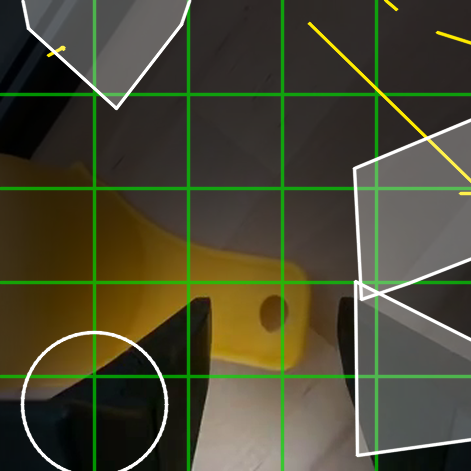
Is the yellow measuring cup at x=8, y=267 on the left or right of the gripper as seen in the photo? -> left
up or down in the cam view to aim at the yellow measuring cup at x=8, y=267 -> up
